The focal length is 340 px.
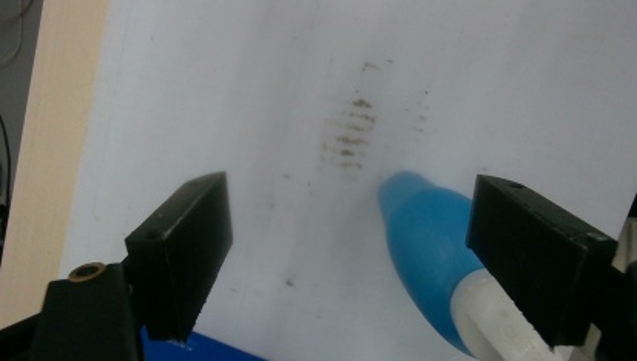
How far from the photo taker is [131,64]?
1.073 ft

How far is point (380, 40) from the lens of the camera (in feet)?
0.96

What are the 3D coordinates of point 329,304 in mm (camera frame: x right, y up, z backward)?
(10, -118, -318)

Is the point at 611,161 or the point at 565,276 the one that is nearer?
the point at 565,276

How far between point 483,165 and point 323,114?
0.15 m

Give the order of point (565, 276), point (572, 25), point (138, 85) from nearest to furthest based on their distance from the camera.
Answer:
1. point (565, 276)
2. point (572, 25)
3. point (138, 85)

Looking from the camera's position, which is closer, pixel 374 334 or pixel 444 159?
pixel 444 159

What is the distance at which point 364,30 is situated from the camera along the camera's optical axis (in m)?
0.29

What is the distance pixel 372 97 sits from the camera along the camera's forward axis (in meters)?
0.30

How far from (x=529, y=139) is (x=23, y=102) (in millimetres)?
1436

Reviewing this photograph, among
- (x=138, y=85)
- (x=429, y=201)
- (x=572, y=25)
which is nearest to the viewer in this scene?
(x=429, y=201)

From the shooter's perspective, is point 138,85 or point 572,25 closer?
point 572,25

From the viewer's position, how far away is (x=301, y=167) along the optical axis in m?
0.31

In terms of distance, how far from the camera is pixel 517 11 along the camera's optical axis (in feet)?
0.90

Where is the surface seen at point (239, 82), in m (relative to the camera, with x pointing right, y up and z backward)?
(-0.074, 0.092, -0.313)

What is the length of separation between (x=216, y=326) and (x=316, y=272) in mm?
119

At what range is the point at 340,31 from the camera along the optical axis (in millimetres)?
297

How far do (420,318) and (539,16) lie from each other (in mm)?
278

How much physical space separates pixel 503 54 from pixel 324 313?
0.28m

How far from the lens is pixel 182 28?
31.7 centimetres

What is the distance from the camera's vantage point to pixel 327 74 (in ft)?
0.99

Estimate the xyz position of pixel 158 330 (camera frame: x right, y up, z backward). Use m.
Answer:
(-0.036, -0.034, -0.074)

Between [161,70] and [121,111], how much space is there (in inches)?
2.35
